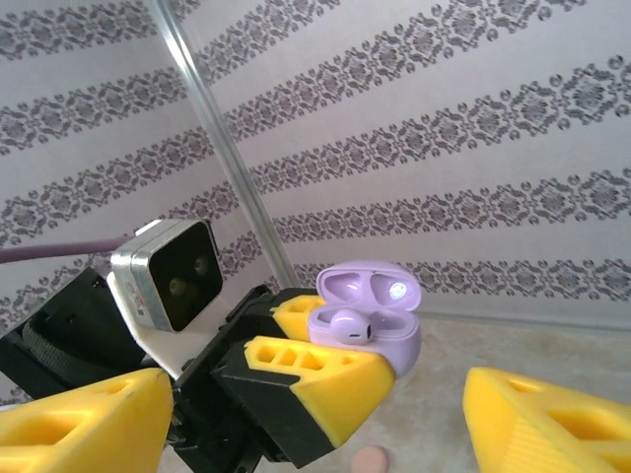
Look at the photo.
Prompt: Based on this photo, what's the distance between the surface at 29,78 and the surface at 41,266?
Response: 32.0 centimeters

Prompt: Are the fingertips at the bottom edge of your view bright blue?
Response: No, they're yellow.

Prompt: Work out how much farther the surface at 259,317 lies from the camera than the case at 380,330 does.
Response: 3.7 centimeters

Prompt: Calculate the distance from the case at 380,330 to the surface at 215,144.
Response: 82.5 centimeters

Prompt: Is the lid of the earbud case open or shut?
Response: The lid of the earbud case is open.

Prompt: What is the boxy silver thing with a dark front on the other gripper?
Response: It is a small camera.

